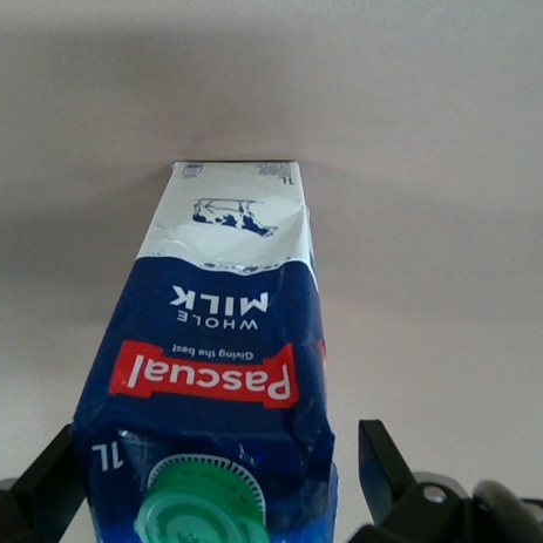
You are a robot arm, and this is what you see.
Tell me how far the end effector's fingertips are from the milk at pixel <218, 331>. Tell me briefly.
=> The gap between the jaw tips and the milk at pixel <218, 331> is about 0.041 metres.
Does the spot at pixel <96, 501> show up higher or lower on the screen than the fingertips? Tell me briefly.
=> In the camera image, the spot at pixel <96, 501> appears lower than the fingertips.
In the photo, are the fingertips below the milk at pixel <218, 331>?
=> Yes.
